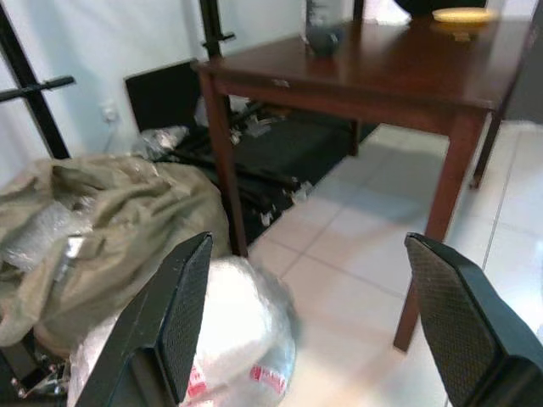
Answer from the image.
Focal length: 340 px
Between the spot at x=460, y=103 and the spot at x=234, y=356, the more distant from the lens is the spot at x=234, y=356.
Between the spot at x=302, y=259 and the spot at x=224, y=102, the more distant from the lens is the spot at x=302, y=259.
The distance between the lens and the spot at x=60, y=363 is 83.7 cm.
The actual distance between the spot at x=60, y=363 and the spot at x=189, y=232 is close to 44.9 cm.
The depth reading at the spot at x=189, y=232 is 85.3 cm.
